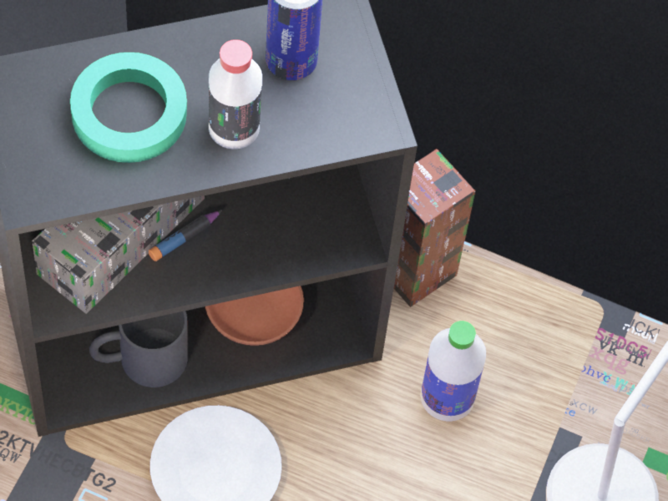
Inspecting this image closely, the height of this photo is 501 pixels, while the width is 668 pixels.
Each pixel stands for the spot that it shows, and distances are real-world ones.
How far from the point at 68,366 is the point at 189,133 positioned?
1.644 ft

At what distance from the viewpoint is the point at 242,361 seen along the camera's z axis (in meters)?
2.608

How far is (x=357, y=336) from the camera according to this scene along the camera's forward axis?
263.2 cm

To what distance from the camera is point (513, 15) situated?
9.341 ft

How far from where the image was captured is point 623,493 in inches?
100.24

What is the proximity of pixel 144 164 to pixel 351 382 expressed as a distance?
54.4cm

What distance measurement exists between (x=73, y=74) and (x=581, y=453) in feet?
2.533

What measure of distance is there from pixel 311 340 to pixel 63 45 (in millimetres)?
559

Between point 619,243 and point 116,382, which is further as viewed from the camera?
point 619,243

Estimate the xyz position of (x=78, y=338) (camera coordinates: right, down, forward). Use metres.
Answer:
(-0.303, 0.105, 2.611)

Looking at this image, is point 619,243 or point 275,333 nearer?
point 275,333

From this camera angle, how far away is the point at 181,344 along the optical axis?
8.293 feet

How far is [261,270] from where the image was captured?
2.396m

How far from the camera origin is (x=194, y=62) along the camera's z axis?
2.236 metres

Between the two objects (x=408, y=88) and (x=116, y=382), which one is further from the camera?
(x=408, y=88)

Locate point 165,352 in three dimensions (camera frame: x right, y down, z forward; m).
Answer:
(-0.192, 0.117, 2.512)

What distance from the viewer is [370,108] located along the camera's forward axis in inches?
87.42
